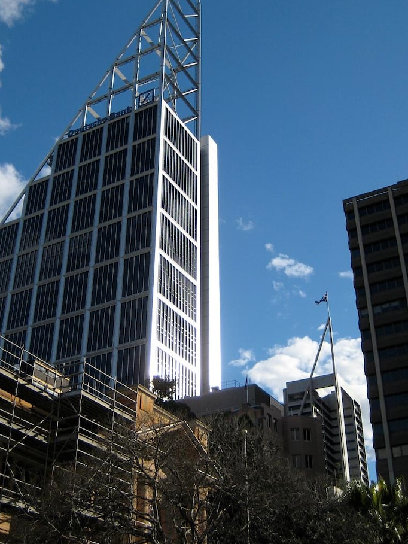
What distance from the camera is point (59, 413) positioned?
31183mm

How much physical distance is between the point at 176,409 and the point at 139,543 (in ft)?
92.9

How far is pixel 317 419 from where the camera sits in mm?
78420

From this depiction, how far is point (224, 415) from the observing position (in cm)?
4296

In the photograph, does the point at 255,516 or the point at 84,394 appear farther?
the point at 84,394

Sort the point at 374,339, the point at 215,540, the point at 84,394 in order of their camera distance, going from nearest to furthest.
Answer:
the point at 215,540 < the point at 84,394 < the point at 374,339

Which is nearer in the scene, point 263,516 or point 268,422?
point 263,516

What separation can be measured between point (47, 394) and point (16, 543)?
676 centimetres

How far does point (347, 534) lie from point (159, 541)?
657 cm

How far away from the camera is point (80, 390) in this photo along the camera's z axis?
101 feet

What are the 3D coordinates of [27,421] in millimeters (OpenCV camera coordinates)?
(-7123, 6022, 29861)

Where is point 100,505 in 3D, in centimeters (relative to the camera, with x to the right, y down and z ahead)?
(-356, 798, 2549)

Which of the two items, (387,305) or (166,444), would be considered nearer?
(166,444)

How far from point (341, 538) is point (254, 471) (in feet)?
12.1

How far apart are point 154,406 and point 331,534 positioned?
12.7 meters

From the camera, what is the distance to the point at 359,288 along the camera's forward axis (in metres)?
73.6

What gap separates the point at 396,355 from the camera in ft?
227

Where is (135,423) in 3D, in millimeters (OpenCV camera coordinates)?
(-3001, 6622, 32506)

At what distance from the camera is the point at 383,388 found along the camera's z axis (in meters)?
68.1

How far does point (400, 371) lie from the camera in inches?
2688

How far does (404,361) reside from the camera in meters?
68.4

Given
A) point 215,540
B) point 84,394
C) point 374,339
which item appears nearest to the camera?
point 215,540

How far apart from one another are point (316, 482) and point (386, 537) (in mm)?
4536
